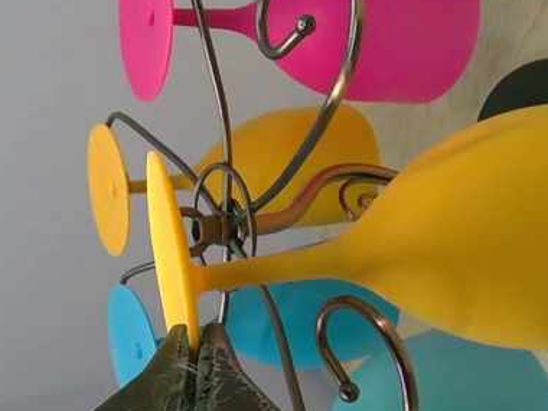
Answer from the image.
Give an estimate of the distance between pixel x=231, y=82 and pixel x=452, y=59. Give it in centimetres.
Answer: Around 32.4 centimetres, point to point.
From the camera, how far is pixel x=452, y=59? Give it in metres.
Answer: Pixel x=452, y=59 sits about 0.304 metres away.
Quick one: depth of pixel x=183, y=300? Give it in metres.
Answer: Estimated at 0.134 metres.
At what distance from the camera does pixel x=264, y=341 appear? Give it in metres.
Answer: 0.328 metres or so.
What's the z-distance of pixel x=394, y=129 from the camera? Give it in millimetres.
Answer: Somewhere near 602 millimetres.
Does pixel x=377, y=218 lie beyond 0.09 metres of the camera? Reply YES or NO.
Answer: YES
